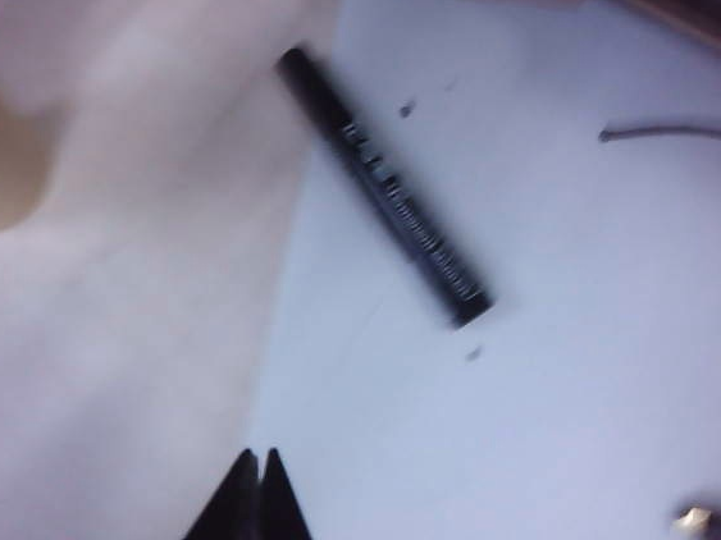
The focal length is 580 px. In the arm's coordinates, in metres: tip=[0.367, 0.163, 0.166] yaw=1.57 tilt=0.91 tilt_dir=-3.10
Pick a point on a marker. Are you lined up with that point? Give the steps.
Marker: at (383, 184)
Spot straight below the gripper: (317, 452)
Error right in the image ~ 0.026 m
Error up in the image ~ 0.102 m
Image right, in the arm's axes = (cos(yaw), sin(yaw)) = (cos(1.57), sin(1.57)) = (0.001, 1.000)
Image up, in the arm's axes = (-sin(yaw), cos(yaw)) = (-1.000, 0.001)
Move = error right * image right + error up * image up = 0.026 * (0.001, 1.000) + 0.102 * (-1.000, 0.001) = (-0.102, 0.026) m
Target = tip + move = (0.367, 0.163) + (-0.102, 0.026) = (0.265, 0.189) m
Length of the move = sqrt((-0.102)**2 + 0.026**2) = 0.105 m
Lined up (within 0.02 m)? 0.105 >= 0.02, so no
